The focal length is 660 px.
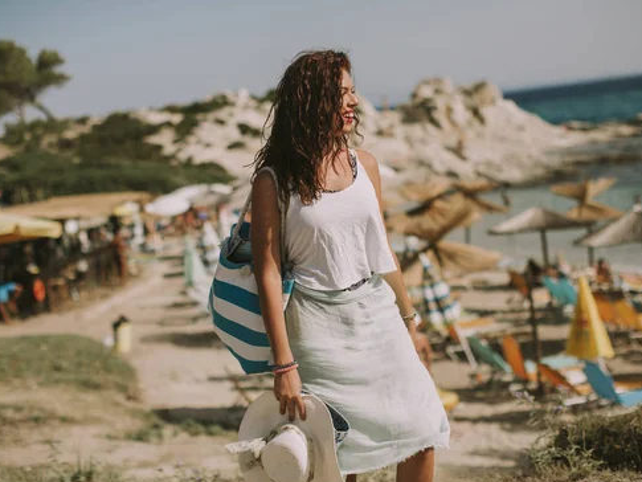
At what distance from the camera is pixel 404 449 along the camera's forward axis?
6.53 ft

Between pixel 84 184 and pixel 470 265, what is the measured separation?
2571cm

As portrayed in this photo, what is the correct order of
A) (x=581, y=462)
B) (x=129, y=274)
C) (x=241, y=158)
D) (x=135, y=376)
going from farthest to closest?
1. (x=241, y=158)
2. (x=129, y=274)
3. (x=135, y=376)
4. (x=581, y=462)

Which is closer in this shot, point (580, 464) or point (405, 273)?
point (580, 464)

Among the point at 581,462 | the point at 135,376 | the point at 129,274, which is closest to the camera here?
the point at 581,462

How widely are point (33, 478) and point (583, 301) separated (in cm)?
550

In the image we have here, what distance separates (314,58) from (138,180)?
30.8 metres

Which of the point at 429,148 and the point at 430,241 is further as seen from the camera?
the point at 429,148

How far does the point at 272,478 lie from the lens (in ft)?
6.34

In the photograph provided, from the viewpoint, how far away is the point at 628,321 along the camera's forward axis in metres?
9.43

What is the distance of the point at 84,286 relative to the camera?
1443 cm

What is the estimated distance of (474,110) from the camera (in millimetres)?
56998

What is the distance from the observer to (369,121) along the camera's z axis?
54.5m

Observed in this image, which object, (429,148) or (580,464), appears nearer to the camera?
(580,464)

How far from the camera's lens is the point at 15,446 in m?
4.60

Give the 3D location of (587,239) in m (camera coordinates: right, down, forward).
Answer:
(3.99, -0.03, 9.84)

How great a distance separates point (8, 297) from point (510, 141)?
46.7m

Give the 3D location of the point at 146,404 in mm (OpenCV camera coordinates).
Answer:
(-1749, 1637, 6722)

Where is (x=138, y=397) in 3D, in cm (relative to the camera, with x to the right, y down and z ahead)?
(-187, 160, 687)

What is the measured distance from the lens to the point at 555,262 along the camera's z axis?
1662 centimetres

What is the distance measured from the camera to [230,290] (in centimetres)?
203

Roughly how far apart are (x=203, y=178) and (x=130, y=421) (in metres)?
29.8

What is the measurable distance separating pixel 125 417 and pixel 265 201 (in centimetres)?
471
